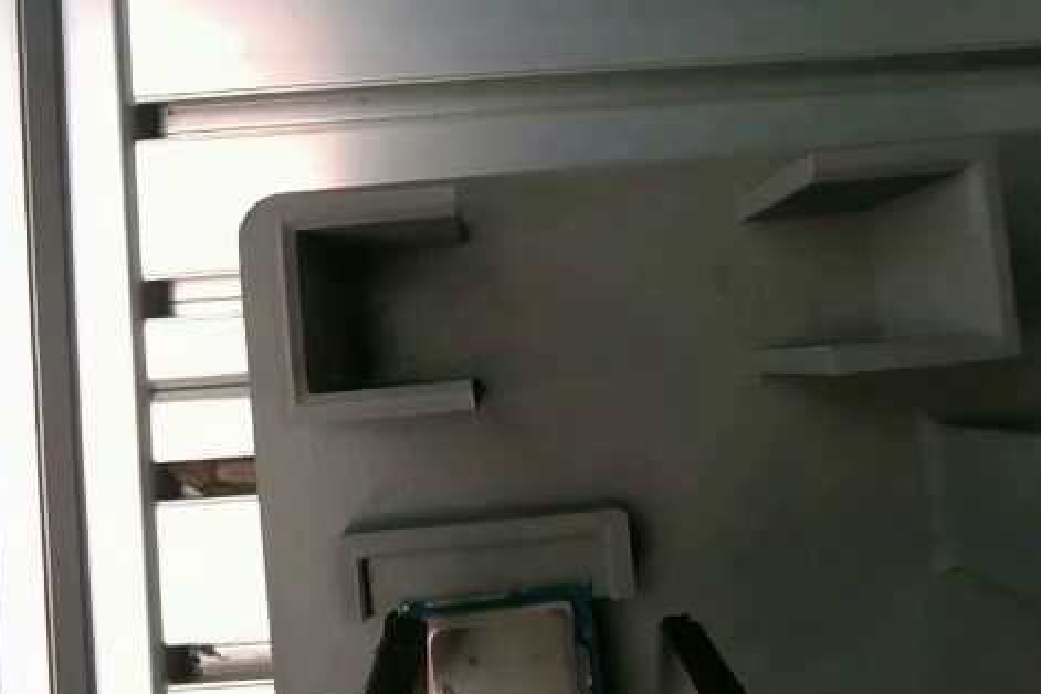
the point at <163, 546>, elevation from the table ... 0.000 m
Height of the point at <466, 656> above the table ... 0.021 m
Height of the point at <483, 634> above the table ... 0.021 m
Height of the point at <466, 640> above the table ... 0.021 m
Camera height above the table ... 0.193 m
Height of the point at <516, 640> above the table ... 0.021 m
